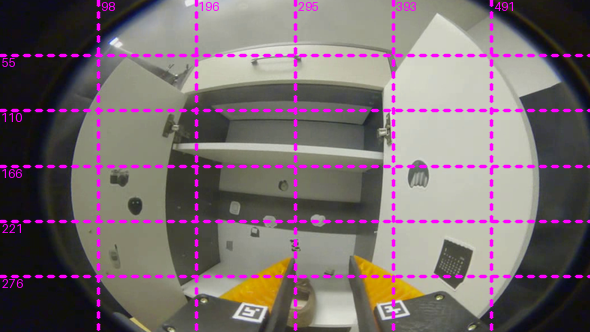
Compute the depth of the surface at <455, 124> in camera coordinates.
0.104m.
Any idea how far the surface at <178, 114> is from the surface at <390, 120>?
0.460m.
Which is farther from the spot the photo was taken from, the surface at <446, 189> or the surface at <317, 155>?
The surface at <317, 155>.
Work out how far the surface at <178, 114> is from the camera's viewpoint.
0.371m.
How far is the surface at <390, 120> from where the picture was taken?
0.264m.
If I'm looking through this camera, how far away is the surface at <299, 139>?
0.610m.
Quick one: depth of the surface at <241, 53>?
0.373m.
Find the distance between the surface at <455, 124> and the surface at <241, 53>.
0.481m.
